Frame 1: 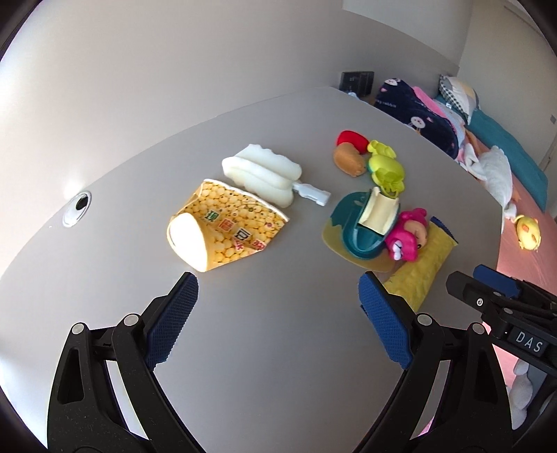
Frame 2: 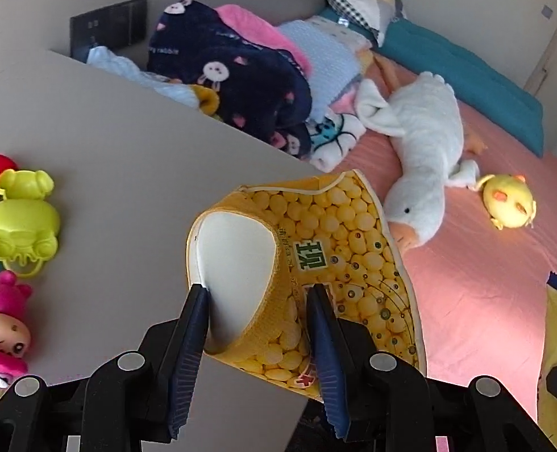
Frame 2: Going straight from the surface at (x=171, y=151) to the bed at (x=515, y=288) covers 89 cm.
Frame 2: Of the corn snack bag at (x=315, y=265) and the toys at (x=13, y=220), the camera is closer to the corn snack bag.
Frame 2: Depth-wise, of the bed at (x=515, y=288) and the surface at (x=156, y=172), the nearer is the surface at (x=156, y=172).
